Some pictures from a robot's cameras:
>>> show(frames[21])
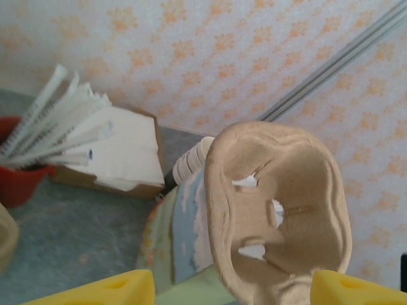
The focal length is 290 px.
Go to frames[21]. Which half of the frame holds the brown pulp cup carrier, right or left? Right
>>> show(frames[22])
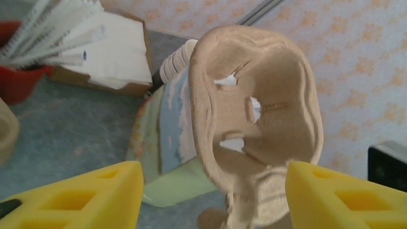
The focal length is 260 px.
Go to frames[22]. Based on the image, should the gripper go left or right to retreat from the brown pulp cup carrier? Left
